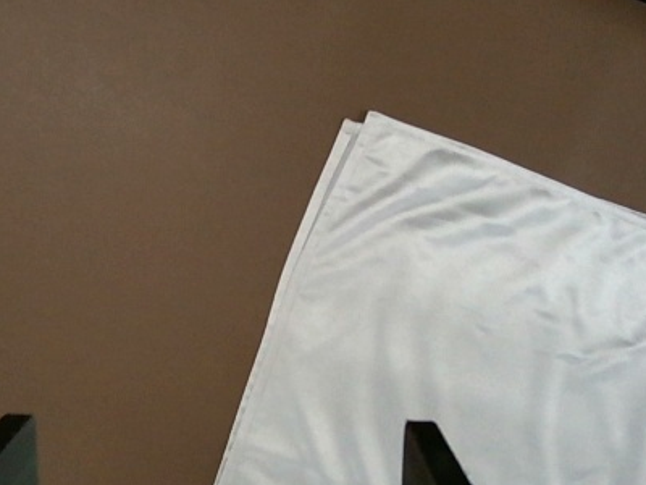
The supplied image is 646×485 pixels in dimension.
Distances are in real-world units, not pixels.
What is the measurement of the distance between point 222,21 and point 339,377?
0.353 m

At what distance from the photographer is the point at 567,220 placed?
62.0 centimetres

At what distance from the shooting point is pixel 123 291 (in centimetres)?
57.8

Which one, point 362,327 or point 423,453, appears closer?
point 423,453

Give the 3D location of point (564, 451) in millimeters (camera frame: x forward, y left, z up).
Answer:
(641, -232, -202)

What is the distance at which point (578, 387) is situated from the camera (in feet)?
2.089

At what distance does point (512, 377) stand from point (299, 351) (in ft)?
0.680

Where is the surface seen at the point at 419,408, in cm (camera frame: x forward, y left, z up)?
(62.0, -9.0, -15.8)

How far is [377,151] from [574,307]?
0.243 metres

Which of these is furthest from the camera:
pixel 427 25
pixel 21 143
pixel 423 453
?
pixel 427 25

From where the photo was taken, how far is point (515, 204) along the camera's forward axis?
0.612 m

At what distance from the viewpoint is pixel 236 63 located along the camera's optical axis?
0.573 m

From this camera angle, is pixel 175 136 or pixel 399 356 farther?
pixel 399 356

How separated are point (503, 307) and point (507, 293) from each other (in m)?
0.015

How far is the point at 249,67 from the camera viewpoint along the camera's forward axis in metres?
0.575

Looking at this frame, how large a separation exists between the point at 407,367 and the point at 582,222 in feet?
0.710

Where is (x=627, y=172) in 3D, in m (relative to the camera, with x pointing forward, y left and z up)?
(0.624, -0.289, 0.068)

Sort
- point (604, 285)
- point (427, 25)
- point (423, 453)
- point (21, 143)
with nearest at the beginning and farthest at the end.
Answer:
point (423, 453) < point (21, 143) < point (427, 25) < point (604, 285)

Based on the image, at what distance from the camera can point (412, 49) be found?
59.1cm

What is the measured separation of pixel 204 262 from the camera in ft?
1.918

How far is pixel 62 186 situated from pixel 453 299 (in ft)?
1.262

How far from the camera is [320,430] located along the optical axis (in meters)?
0.610

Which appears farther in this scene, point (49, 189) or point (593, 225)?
point (593, 225)
